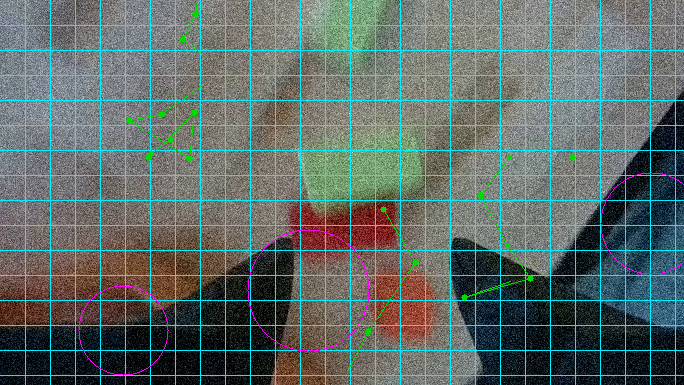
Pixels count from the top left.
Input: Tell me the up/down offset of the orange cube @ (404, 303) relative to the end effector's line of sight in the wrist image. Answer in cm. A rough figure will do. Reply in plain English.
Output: 7 centimetres down.
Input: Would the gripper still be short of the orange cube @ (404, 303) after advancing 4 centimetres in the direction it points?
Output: Yes.
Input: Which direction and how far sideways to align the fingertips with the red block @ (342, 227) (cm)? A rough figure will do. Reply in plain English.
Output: Maybe 1 centimetre left.
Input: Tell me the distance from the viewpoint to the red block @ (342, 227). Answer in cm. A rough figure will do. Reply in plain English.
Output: The red block @ (342, 227) sits about 20 centimetres away.
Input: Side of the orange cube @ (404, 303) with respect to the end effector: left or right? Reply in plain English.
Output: It's right for the orange cube @ (404, 303).
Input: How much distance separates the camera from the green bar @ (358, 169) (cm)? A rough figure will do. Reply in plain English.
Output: It's 18 centimetres away.
